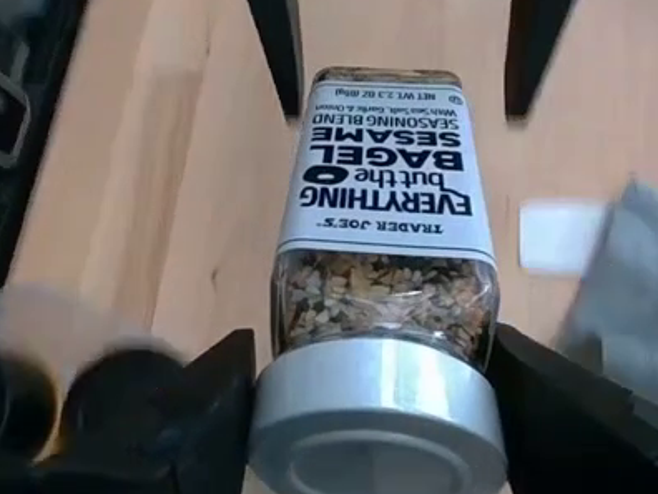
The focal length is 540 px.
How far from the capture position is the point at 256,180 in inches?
11.88

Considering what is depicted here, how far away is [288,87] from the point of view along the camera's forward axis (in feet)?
0.521

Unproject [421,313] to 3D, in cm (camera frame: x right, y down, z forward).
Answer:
(1.5, 1.1, 8.8)

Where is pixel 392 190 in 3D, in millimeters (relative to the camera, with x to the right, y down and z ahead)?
(12, -11, 105)

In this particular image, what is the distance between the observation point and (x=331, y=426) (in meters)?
0.079

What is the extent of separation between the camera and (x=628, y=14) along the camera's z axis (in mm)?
308

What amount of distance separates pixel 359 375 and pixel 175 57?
12.24 inches

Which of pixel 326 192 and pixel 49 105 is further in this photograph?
pixel 49 105

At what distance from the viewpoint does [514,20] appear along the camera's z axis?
16.5cm

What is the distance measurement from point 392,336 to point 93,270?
0.254m

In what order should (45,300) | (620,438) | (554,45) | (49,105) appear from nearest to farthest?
(620,438) → (554,45) → (45,300) → (49,105)

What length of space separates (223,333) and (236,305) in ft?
0.052

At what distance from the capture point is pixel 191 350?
0.273m

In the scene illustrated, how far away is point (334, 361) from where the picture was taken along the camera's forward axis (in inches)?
3.20

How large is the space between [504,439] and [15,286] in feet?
0.962

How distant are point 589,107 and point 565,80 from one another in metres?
0.020

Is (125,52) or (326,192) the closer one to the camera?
(326,192)

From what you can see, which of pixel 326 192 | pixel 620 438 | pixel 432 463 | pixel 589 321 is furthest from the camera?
pixel 589 321

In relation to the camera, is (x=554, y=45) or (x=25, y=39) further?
(x=25, y=39)

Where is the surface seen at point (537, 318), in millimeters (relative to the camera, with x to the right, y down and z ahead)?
(99, 34, 258)

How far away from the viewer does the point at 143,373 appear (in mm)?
163

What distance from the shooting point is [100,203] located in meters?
0.310

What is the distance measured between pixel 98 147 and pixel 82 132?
0.057 feet
